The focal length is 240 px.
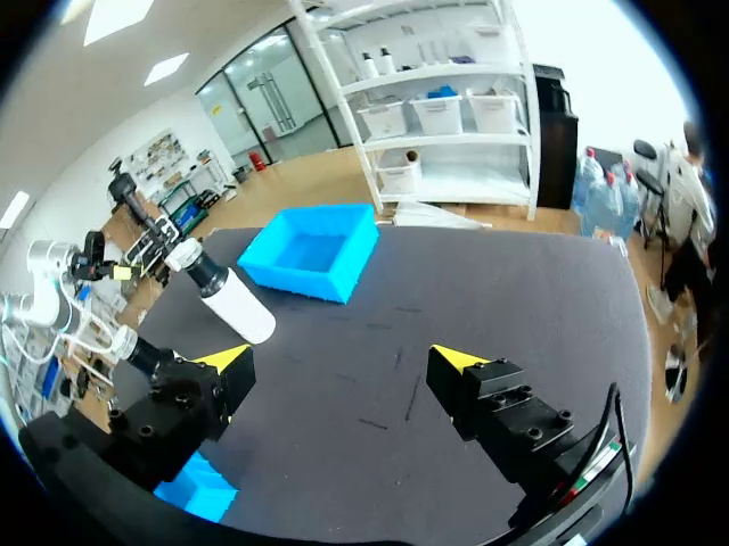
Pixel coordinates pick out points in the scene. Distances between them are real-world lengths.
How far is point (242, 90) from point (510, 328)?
188.73 inches

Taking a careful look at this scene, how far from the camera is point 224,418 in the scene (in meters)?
0.07

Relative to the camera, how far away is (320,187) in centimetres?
262.4

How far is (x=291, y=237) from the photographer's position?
53.5cm

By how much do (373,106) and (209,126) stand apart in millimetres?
4460

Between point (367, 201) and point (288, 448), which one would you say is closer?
point (288, 448)

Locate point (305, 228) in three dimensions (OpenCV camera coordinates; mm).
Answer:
(-99, -84, 517)

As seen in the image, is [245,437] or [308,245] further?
[308,245]

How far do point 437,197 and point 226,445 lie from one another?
63.45 inches

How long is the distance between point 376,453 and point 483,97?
4.621 feet

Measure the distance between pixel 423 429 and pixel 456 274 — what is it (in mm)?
225

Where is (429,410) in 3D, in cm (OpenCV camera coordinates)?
(8.9, 16.2, 22.6)

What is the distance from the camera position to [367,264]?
413 millimetres

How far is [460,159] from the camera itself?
5.258 ft

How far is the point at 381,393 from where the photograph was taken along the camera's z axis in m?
0.26

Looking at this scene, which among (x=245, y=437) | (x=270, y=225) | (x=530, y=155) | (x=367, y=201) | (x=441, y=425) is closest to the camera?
(x=441, y=425)

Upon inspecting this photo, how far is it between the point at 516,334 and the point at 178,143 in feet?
17.21

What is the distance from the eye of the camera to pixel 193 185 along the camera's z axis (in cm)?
361.7

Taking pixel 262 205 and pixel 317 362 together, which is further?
pixel 262 205

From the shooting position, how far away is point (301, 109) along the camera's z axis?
3176 millimetres

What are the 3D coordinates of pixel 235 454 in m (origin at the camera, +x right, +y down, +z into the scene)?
(-0.164, 0.268, 0.233)

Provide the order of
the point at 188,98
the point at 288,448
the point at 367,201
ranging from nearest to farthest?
the point at 288,448
the point at 367,201
the point at 188,98

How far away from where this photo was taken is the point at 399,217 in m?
1.54
